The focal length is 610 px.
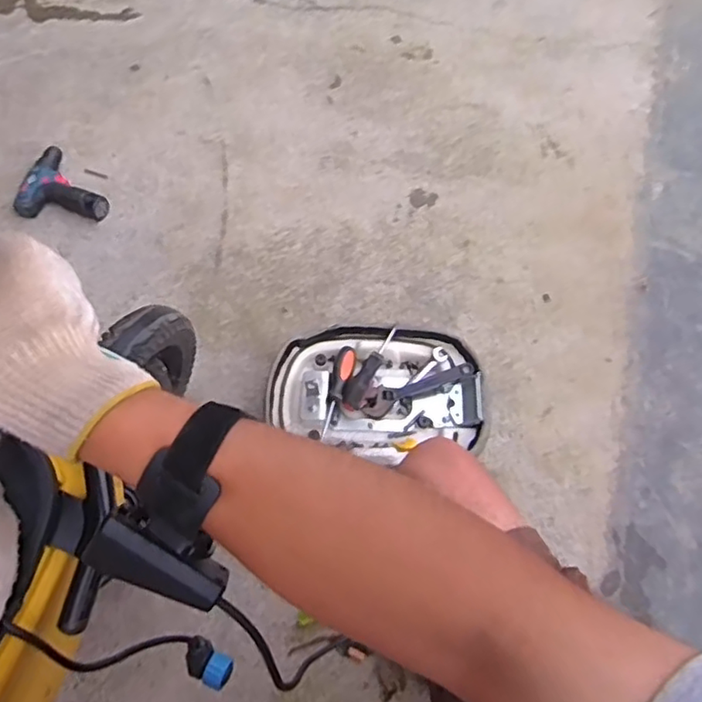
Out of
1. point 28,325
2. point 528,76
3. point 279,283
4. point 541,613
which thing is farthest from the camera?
point 528,76

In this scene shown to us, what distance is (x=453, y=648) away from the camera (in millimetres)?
250

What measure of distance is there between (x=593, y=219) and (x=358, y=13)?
0.887 metres

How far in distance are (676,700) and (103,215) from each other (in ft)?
4.295

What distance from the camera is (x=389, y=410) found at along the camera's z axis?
1013mm

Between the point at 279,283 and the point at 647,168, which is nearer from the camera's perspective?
the point at 279,283

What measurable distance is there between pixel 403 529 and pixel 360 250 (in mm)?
1046

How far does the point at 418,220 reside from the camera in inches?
51.48

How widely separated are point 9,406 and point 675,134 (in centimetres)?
164.4

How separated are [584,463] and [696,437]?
0.711 feet

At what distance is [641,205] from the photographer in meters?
1.360

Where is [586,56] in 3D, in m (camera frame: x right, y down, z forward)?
(0.590, -0.738, 1.519)

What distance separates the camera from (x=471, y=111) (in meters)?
1.495

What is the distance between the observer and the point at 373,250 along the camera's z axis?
1.265 m

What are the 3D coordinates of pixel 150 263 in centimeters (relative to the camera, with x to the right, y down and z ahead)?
(-41.0, -17.9, 123.9)

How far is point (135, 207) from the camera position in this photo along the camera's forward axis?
4.294 ft

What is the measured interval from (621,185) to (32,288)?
138.4 centimetres

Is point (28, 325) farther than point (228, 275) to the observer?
No

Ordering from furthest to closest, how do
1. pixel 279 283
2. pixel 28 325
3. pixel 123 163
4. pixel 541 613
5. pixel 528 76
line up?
1. pixel 528 76
2. pixel 123 163
3. pixel 279 283
4. pixel 28 325
5. pixel 541 613

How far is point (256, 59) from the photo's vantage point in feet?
5.165

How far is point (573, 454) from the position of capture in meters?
1.069

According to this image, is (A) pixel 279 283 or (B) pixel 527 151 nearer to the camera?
(A) pixel 279 283

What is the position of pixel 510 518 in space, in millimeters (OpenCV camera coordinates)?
(148, 155, 561)
